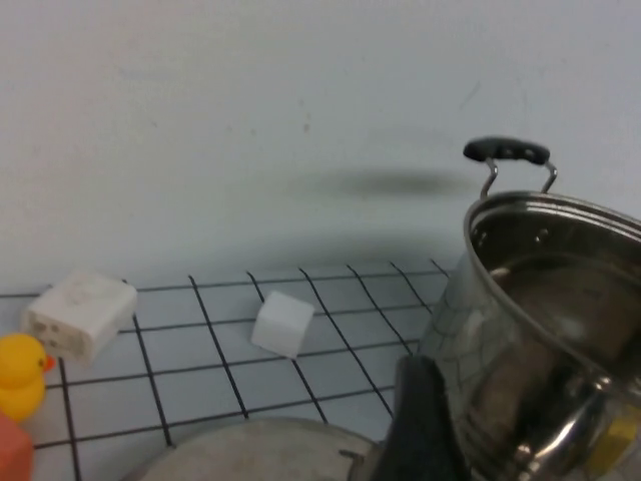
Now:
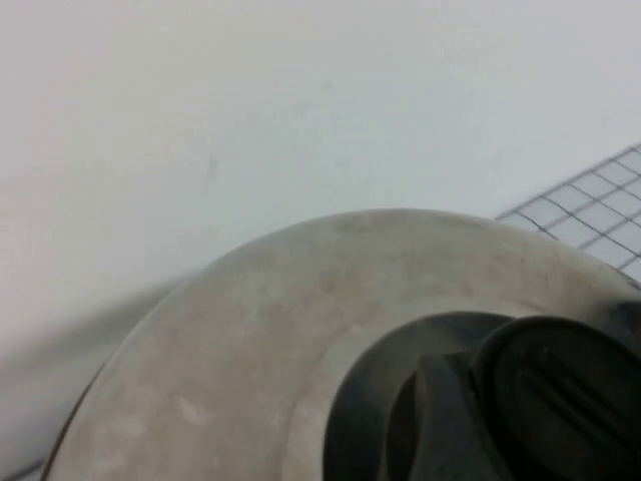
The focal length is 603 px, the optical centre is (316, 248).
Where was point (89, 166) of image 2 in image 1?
[414, 54]
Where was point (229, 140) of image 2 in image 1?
[492, 74]
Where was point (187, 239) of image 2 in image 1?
[434, 142]
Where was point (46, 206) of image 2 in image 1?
[379, 73]
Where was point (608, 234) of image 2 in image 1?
out of view
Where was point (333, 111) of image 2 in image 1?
[558, 82]
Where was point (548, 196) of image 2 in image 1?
out of view
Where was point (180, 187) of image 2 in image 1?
[450, 97]
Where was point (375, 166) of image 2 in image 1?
[565, 143]
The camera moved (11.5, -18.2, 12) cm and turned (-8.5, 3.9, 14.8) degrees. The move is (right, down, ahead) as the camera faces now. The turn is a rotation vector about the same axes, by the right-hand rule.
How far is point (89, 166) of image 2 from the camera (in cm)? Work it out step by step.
Match in image 1: (414, 54)
Lens distortion: small
Corrected for the turn = (414, 54) rotated by (8.5, -3.9, -14.8) degrees = (310, -63)
Parallax in y = -63 - 166 = -229 px
Pixels from centre = -63 - 248 = -311 px
Depth = (focal length × move down - pixels from centre × move ahead) / parallax = (603 × (-18.2) - (-311) × 12) / (-229) = (-10974.6 - (-3732)) / (-229) = -7242.6 / (-229) = 31.6 cm
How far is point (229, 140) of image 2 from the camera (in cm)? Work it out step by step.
Match in image 1: (492, 74)
Lens distortion: small
Corrected for the turn = (492, 74) rotated by (8.5, -3.9, -14.8) degrees = (394, -60)
Parallax in y = -60 - 140 = -200 px
Pixels from centre = -60 - 248 = -308 px
Depth = (focal length × move down - pixels from centre × move ahead) / parallax = (603 × (-18.2) - (-308) × 12) / (-200) = (-10974.6 - (-3696)) / (-200) = -7278.6 / (-200) = 36.4 cm
